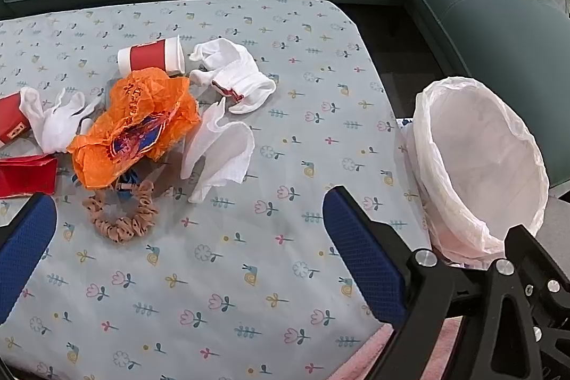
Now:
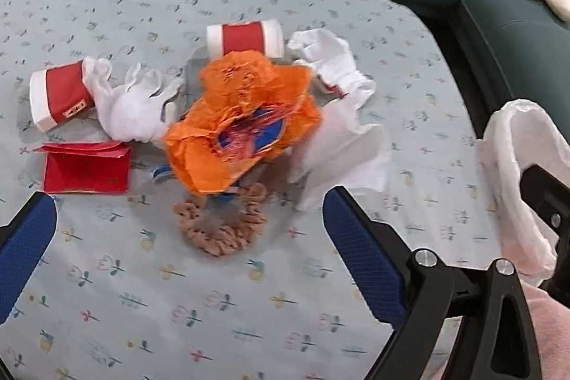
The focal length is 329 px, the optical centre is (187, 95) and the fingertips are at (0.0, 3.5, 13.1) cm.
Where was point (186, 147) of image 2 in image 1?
[85, 154]
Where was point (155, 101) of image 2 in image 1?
[75, 118]
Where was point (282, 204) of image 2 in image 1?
[177, 197]
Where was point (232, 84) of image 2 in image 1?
[127, 99]
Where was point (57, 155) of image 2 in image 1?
[3, 168]
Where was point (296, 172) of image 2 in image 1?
[185, 169]
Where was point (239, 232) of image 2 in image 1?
[134, 222]
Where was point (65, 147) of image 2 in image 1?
[8, 161]
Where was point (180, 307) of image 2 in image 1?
[92, 284]
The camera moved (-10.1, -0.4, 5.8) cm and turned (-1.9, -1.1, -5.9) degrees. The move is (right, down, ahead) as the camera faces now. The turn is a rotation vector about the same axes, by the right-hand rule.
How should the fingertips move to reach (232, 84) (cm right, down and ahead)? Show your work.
Same point in image 1: (127, 99)
Lens distortion: small
With the camera's turn undone = (127, 99) rotated by (1.9, 1.1, 5.9) degrees = (134, 82)
Shift in x = 134 - 232 = -98 px
Pixels from centre = 134 - 187 = -53 px
Depth = (focal length · move right - pixels from centre · move ahead) / shift = (329 · (-10.1) - (-53) · 5.8) / (-98) = (-3322.9 - (-307.4)) / (-98) = -3015.5 / (-98) = 30.8 cm
Right of the camera = (x - centre x) · depth / focal length = (232 - 187) · 30.8 / 329 = 4.2 cm
Down from the camera = (y - centre y) · depth / focal length = (84 - 95) · 30.8 / 329 = -1.0 cm
From the fingertips = (right, down, depth) - fingertips = (4.2, -1.0, 30.8) - (0.0, 3.5, 13.1) = (4.2, -4.5, 17.7) cm
Between the fingers? no
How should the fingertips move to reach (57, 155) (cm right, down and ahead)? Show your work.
Same point in image 1: (3, 168)
Lens distortion: too large to triangulate
Estimated depth ≈ 31.5 cm
Right of the camera ≈ -13.3 cm
Down from the camera ≈ 6.1 cm
From the fingertips = (right, down, depth) - fingertips = (-13.3, 6.1, 31.5) - (0.0, 3.5, 13.1) = (-13.3, 2.6, 18.4) cm
Between the fingers? no
